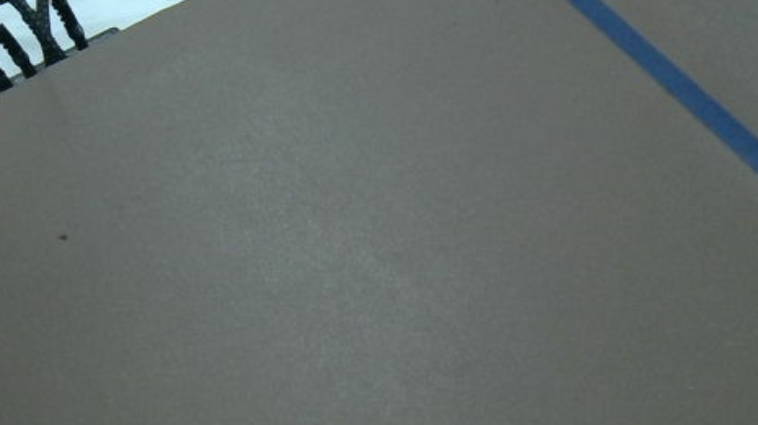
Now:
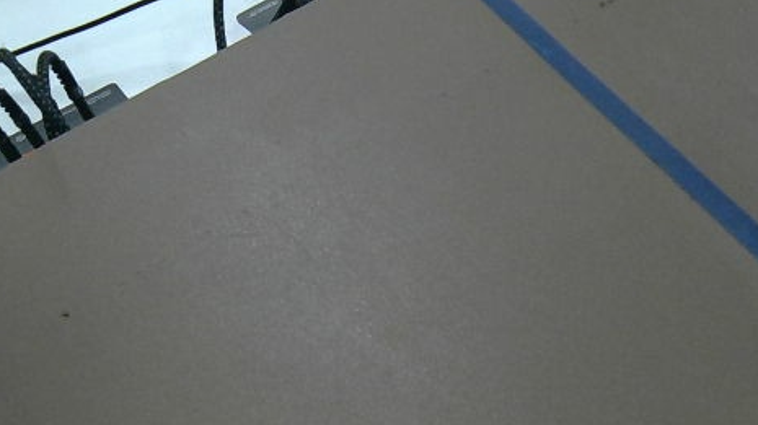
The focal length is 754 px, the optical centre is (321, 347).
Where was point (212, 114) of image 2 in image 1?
[215, 42]
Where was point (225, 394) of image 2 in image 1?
[226, 318]
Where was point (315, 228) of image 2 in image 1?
[320, 154]
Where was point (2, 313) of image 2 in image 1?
out of view
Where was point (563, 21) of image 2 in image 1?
out of view
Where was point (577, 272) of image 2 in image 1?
[589, 198]
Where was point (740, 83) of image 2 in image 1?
[757, 13]
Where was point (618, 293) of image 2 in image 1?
[631, 219]
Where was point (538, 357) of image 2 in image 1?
[548, 281]
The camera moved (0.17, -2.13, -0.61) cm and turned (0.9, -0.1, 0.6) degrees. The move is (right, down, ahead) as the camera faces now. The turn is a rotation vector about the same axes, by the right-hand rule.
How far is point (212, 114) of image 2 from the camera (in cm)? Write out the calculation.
In image 1: (215, 42)
Lens distortion: small
Without the rotation = (215, 42) rotated by (-0.9, 0.1, -0.6) degrees = (214, 57)
Shift in y = 57 − 114 = -57 px
Pixels from centre = 57 − 347 = -290 px
Depth = (focal length × move down − pixels from centre × move ahead) ÷ shift = (754 × (-2.13) − (-290) × (-0.61)) ÷ (-57) = (-1606.02 − 176.9) ÷ (-57) = -1782.92 ÷ (-57) = 31.3 cm
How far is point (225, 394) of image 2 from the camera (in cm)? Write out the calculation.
In image 1: (226, 318)
Lens distortion: small
Without the rotation = (226, 318) rotated by (-0.9, 0.1, -0.6) degrees = (227, 331)
Shift in y = 331 − 394 = -63 px
Pixels from centre = 331 − 347 = -16 px
Depth = (focal length × move down − pixels from centre × move ahead) ÷ shift = (754 × (-2.13) − (-16) × (-0.61)) ÷ (-63) = (-1606.02 − 9.76) ÷ (-63) = -1615.78 ÷ (-63) = 25.6 cm
